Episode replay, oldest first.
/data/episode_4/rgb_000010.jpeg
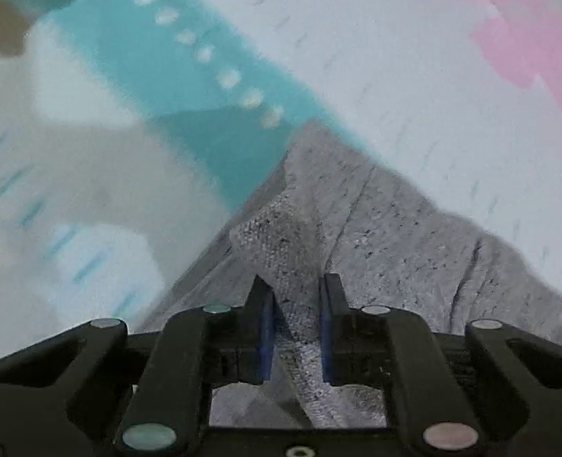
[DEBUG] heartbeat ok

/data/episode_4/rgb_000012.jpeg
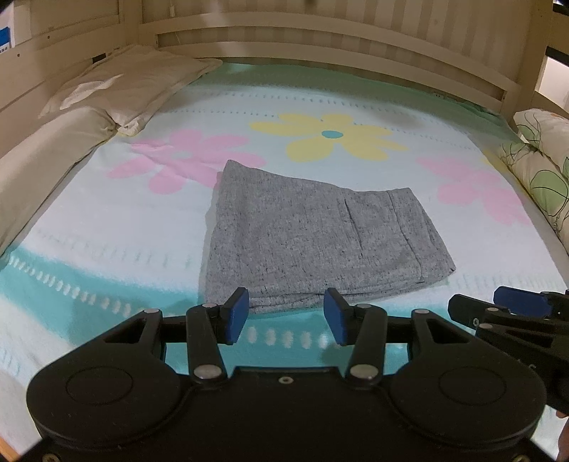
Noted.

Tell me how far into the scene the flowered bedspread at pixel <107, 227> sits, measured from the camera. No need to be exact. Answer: Estimated at 33 cm.
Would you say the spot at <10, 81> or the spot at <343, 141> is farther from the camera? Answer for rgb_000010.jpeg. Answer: The farther one is the spot at <343, 141>.
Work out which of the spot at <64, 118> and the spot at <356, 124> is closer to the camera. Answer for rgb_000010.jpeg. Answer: The spot at <64, 118> is closest.
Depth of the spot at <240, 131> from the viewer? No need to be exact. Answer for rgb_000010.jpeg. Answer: 28 cm from the camera.
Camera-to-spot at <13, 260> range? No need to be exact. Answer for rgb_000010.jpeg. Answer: 21 cm or so.
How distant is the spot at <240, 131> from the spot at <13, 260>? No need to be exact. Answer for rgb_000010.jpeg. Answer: Around 14 cm, point to point.
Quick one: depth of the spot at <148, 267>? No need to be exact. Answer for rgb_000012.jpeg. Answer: Somewhere near 30 cm.
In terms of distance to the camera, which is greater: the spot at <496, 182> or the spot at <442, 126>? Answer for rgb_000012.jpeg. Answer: The spot at <442, 126>.
